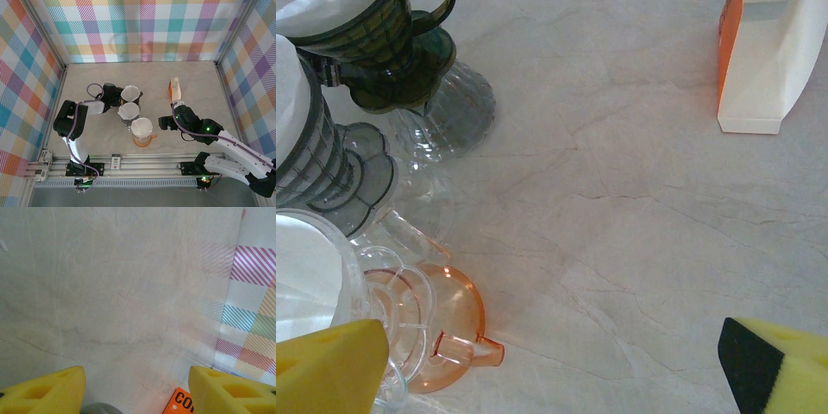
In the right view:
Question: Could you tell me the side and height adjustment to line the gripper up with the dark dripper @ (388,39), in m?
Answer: left: 0.107, then up: 0.075

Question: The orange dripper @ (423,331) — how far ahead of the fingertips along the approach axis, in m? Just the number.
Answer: 0.089

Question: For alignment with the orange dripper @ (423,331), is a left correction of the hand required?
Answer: Yes

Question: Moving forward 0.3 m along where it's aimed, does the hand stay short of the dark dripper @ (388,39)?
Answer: No

